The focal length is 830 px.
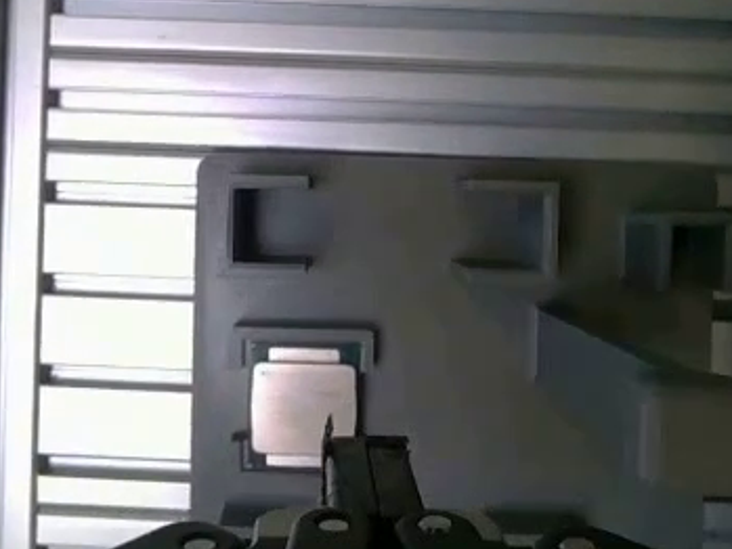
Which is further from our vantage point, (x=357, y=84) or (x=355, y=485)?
(x=357, y=84)

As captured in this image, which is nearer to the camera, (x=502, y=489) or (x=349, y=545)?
(x=349, y=545)

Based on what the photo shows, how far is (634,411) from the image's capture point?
229mm

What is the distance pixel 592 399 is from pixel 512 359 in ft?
0.26

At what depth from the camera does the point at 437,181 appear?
1.144ft

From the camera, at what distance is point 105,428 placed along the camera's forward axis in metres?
0.36

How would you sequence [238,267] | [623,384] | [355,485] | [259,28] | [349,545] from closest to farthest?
[349,545]
[355,485]
[623,384]
[238,267]
[259,28]

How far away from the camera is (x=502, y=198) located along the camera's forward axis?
1.149ft

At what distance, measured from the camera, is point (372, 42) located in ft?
1.14

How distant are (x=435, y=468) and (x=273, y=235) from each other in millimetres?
120

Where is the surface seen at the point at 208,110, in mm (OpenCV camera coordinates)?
(-67, -70, 345)

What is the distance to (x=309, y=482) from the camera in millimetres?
352

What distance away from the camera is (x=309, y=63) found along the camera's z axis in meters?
0.35

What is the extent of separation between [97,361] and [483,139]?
0.19m

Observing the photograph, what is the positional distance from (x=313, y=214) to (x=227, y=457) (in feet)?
0.35

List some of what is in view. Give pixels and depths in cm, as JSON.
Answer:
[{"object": "cpu", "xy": [300, 392], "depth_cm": 33.8}]

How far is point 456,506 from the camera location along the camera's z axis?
36.2cm

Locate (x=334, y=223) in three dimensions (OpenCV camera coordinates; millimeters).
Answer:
(-14, -22, 347)
